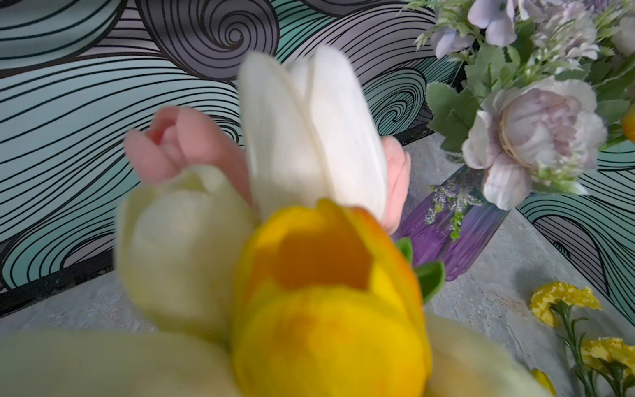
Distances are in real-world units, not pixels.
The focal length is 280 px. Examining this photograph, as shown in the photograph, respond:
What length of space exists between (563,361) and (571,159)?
0.37 meters

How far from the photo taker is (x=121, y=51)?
9.92 inches

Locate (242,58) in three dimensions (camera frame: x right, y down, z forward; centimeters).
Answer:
(-8.2, -14.6, 30.7)

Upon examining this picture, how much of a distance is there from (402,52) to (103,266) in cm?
51.0

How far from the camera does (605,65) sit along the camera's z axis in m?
0.19

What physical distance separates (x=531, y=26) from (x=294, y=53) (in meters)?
0.24

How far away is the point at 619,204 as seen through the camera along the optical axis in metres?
0.40

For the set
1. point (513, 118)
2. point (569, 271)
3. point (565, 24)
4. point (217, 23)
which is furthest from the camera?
point (569, 271)

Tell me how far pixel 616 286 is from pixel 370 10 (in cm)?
58.2

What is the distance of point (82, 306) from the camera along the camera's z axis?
1.146 ft

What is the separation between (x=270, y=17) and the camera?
28.9 cm

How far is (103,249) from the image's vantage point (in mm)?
399

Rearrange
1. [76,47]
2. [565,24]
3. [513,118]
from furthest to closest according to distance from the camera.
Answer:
[76,47]
[565,24]
[513,118]

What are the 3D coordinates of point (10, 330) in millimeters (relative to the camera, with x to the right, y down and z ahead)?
(-335, 134, 333)

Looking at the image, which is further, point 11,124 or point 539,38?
point 11,124

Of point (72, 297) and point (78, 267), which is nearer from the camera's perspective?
point (72, 297)

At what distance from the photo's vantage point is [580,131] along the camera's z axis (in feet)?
0.42

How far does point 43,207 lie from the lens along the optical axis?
0.32 metres

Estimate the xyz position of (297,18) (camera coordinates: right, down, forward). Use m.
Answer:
(-0.022, -0.188, 0.301)

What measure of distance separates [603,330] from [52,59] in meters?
0.68

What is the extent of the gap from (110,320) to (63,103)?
22.8 centimetres

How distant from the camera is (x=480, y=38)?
19.7cm

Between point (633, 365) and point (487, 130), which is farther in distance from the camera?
point (633, 365)
